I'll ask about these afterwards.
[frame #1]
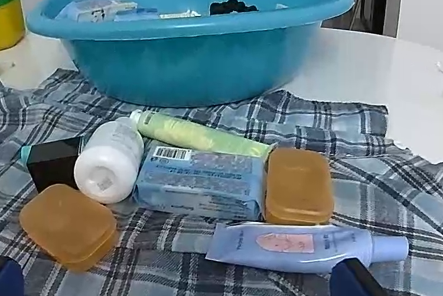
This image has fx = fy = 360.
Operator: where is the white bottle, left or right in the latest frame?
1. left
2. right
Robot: 1.
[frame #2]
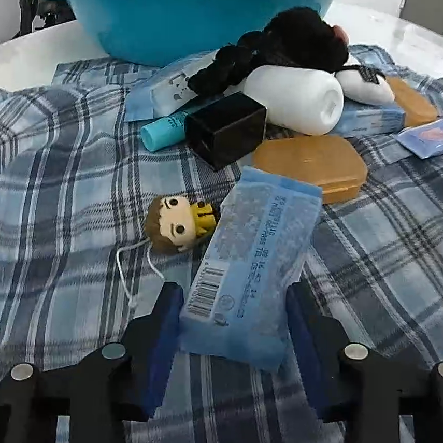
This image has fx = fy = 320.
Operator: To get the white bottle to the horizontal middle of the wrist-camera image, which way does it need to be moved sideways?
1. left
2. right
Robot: 1.
